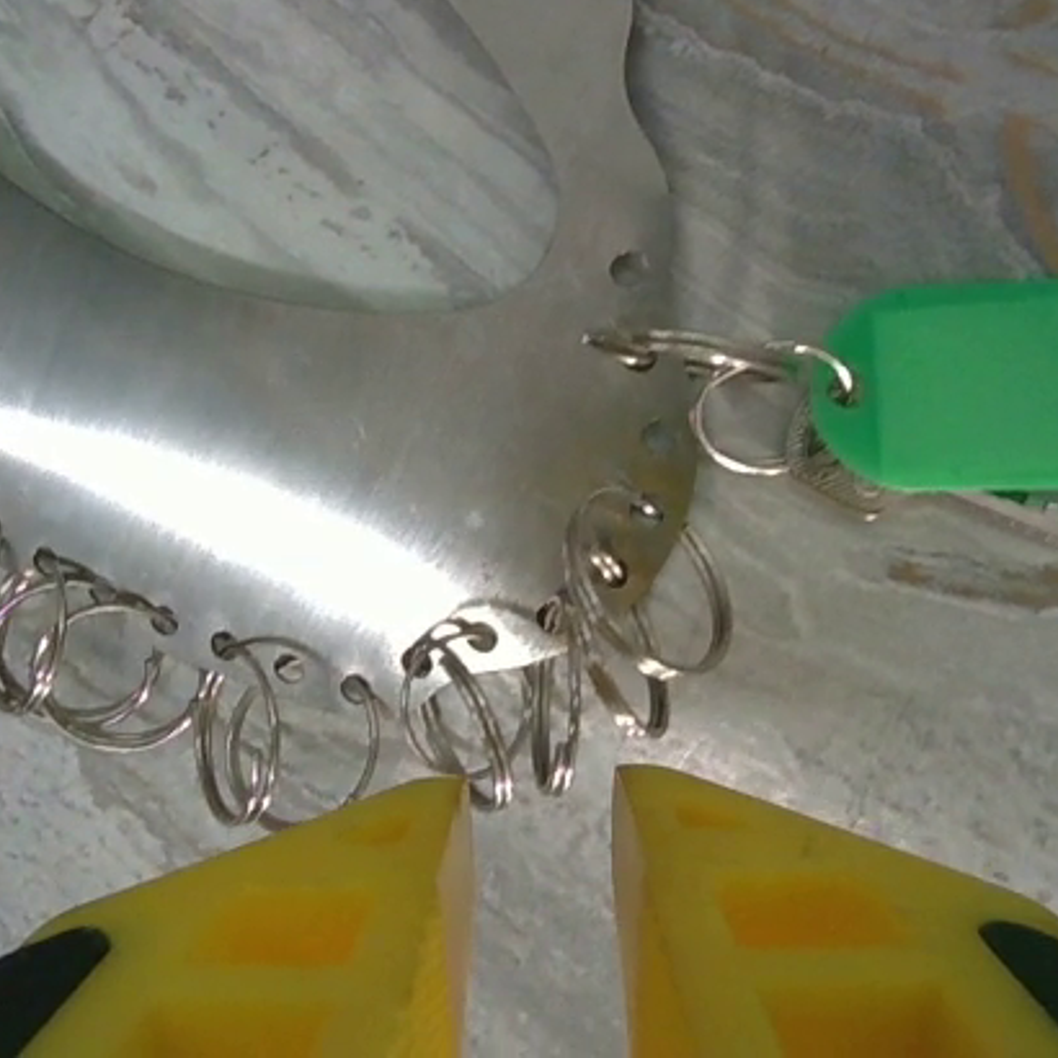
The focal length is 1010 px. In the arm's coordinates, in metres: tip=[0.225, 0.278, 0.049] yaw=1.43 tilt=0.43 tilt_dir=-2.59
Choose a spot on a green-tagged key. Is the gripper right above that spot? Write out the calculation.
Green-tagged key: at (1046, 388)
Going straight down, the gripper lands at: (619, 691)
Offset right in the picture ≈ 0.046 m
Offset up in the picture ≈ 0.039 m
Picture right, in the arm's axes = (cos(yaw), sin(yaw)) = (cos(1.43), sin(1.43)) = (0.140, 0.990)
Picture up, in the arm's axes = (-sin(yaw), cos(yaw)) = (-0.990, 0.140)
Move = offset right × picture right + offset up × picture up = 0.046 × (0.140, 0.990) + 0.039 × (-0.990, 0.140) = (-0.032, 0.051) m
Goal = tip + move = (0.225, 0.278) + (-0.032, 0.051) = (0.193, 0.329) m
Length of the move = √((-0.032)² + 0.051²) = 0.060 m
Lined up (within 0.02 m)? 0.060 ≥ 0.02, so no
